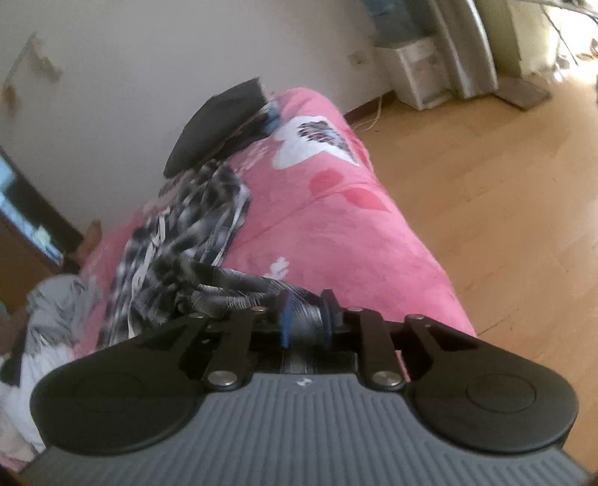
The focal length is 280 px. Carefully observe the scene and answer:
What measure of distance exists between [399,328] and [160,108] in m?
1.614

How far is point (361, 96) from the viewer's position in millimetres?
1417

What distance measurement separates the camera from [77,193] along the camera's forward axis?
145.5 centimetres

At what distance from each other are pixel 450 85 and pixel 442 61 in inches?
5.69

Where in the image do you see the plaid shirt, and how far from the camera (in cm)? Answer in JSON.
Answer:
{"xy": [194, 232], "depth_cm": 37.2}

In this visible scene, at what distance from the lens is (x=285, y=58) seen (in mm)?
1223

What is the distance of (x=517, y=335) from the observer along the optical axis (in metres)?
0.506

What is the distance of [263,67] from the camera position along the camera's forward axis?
1.240 m

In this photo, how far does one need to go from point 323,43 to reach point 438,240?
1134 mm

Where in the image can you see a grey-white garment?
(56,310)

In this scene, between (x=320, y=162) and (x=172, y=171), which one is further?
(x=172, y=171)

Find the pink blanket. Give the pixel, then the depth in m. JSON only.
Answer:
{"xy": [336, 224], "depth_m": 0.282}

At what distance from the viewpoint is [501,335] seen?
533 mm

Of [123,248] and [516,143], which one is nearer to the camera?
[123,248]

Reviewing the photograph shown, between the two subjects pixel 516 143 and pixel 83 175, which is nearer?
pixel 516 143

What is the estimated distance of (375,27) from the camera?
3.653 ft

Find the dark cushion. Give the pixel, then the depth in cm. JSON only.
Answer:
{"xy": [217, 120], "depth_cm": 56.6}

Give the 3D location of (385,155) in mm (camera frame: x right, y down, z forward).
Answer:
(355, -361, 1170)

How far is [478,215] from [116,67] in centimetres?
180.6

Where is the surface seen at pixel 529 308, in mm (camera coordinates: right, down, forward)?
(570, 184, 522)

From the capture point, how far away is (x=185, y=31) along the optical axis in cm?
102.4
